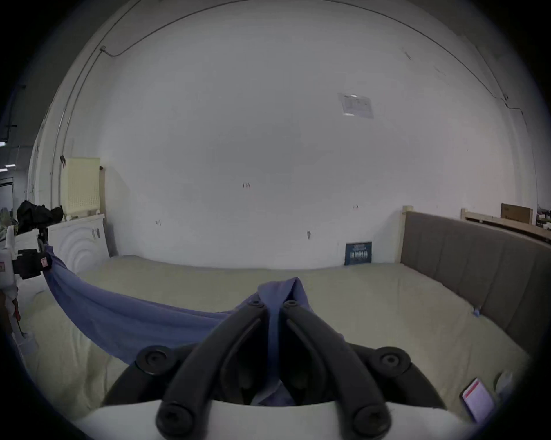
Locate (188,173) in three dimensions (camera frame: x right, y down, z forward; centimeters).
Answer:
(-51.9, -28.0, 87.6)

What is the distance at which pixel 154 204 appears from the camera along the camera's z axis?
914 mm

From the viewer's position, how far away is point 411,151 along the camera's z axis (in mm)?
791

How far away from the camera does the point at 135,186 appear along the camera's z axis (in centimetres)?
90.5

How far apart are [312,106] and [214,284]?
1.08 meters

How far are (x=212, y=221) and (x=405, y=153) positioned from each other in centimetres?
129.5

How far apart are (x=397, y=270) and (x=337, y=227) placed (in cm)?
41.8

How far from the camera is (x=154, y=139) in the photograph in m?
0.85

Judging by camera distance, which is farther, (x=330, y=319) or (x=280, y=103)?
(x=280, y=103)

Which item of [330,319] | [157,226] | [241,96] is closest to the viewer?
[330,319]

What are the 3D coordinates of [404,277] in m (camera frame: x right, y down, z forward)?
(0.611, 0.270, 0.598)

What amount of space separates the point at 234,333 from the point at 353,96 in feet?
3.94

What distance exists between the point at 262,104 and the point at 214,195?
0.60m

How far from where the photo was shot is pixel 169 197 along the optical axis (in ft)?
2.96

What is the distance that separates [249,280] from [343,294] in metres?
0.43

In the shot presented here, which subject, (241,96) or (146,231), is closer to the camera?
(241,96)

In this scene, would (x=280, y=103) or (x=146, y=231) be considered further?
(x=146, y=231)

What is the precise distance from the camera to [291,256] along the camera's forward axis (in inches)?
36.04

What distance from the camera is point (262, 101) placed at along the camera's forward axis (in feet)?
2.63

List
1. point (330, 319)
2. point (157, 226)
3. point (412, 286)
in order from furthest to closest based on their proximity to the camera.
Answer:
point (157, 226) > point (412, 286) > point (330, 319)

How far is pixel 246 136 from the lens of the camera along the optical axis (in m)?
0.84

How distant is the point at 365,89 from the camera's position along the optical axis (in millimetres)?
753

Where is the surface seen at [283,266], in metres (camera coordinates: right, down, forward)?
(0.043, 0.271, 0.924)
